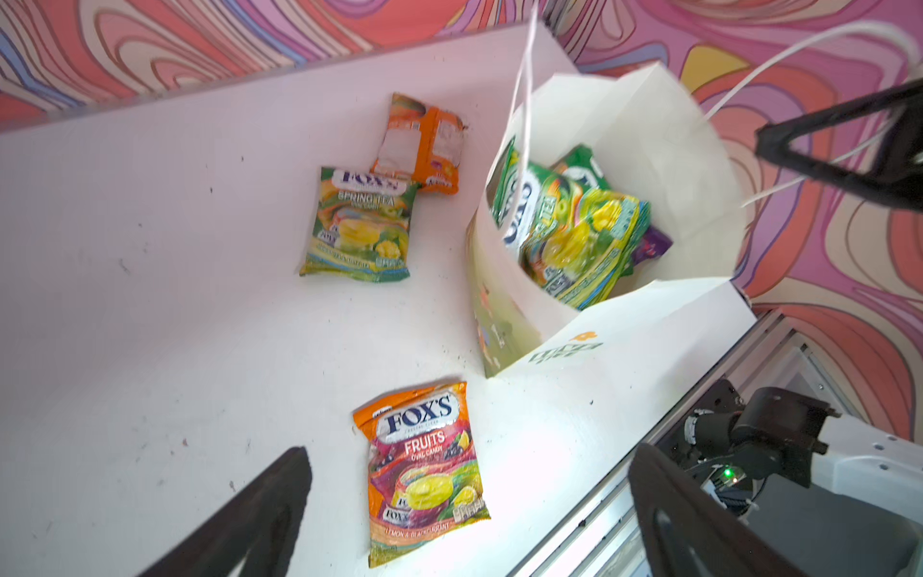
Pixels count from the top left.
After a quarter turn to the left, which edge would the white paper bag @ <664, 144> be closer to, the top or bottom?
top
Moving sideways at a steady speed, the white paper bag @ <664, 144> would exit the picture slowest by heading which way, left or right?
left
